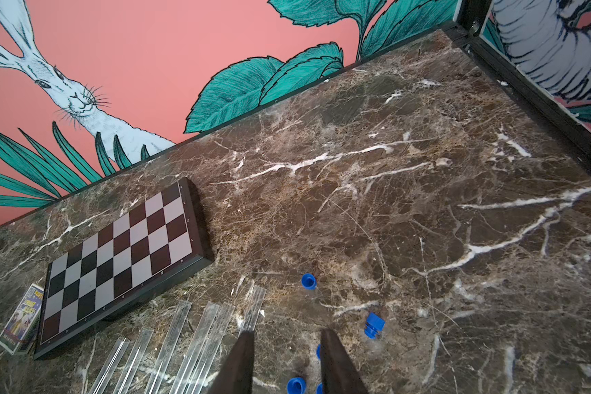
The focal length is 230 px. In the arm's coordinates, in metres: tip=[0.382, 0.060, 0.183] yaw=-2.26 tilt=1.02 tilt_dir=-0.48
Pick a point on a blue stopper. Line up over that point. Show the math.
Blue stopper: pixel (297, 384)
Going straight down, the gripper lands at: (337, 349)
Gap right in the picture ≈ -0.041 m
Gap up in the picture ≈ -0.029 m
Picture right, in the arm's axes = (cos(yaw), sin(yaw)) = (cos(-2.26), sin(-2.26)) = (-0.636, -0.772)
Picture up, in the arm's axes = (-sin(yaw), cos(yaw)) = (0.772, -0.636)
Move = gap right * picture right + gap up * picture up = -0.041 * (-0.636, -0.772) + (-0.029) * (0.772, -0.636) = (0.004, 0.050) m
Goal = tip + move = (0.382, 0.060) + (0.004, 0.050) = (0.386, 0.110) m
Distance to move = sqrt(0.004^2 + 0.050^2) = 0.050 m
Already lined up (within 0.02 m)? 0.050 >= 0.02, so no
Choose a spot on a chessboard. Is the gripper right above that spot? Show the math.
Chessboard: pixel (149, 251)
Going straight down, the gripper lands at: (337, 349)
Gap right in the picture ≈ -0.251 m
Gap up in the picture ≈ 0.114 m
Picture right, in the arm's axes = (cos(yaw), sin(yaw)) = (cos(-2.26), sin(-2.26)) = (-0.636, -0.772)
Picture up, in the arm's axes = (-sin(yaw), cos(yaw)) = (0.772, -0.636)
Move = gap right * picture right + gap up * picture up = -0.251 * (-0.636, -0.772) + 0.114 * (0.772, -0.636) = (0.248, 0.121) m
Goal = tip + move = (0.382, 0.060) + (0.248, 0.121) = (0.630, 0.181) m
Distance to move = sqrt(0.248^2 + 0.121^2) = 0.276 m
Lined up (within 0.02 m)? 0.276 >= 0.02, so no
